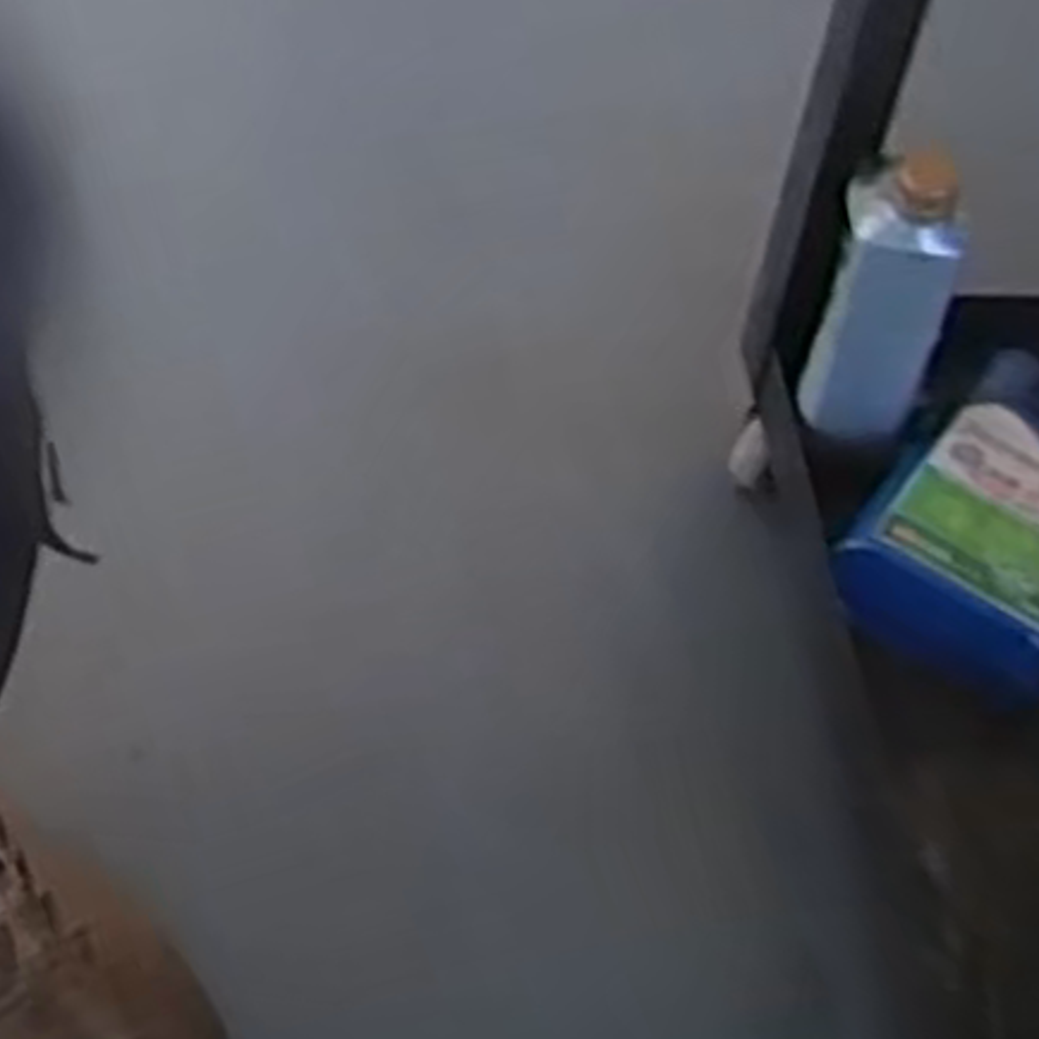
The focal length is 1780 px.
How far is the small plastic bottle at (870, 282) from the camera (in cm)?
96.9
